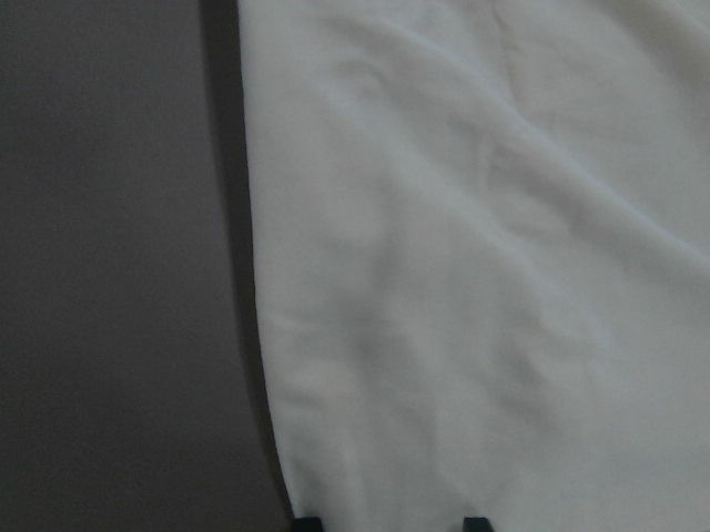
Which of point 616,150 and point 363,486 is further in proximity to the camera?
point 616,150

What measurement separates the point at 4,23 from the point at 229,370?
4.75 inches

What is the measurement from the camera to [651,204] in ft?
0.598

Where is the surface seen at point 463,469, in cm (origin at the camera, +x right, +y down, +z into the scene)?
(3.3, 6.2, 15.9)

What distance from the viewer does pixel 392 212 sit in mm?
164

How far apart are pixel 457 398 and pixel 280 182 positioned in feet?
0.286

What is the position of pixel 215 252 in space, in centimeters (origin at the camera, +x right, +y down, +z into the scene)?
(-4.2, -0.5, 15.5)

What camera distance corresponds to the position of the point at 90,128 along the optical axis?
15.1 cm

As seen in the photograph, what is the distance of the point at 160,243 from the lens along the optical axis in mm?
152

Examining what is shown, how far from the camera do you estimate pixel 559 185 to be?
0.176 m

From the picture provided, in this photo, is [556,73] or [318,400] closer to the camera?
[318,400]

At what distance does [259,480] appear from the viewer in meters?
0.150

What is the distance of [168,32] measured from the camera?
16.0cm

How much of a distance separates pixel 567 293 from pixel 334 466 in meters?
0.095

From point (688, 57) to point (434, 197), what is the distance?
118 millimetres

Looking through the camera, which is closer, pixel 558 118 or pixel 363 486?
pixel 363 486

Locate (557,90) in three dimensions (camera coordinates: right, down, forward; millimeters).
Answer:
(72, -64, 183)

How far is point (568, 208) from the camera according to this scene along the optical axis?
0.580 feet

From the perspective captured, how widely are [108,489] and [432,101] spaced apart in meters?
0.152

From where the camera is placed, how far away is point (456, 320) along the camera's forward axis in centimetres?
16.7

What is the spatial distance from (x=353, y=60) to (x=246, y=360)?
0.101 m
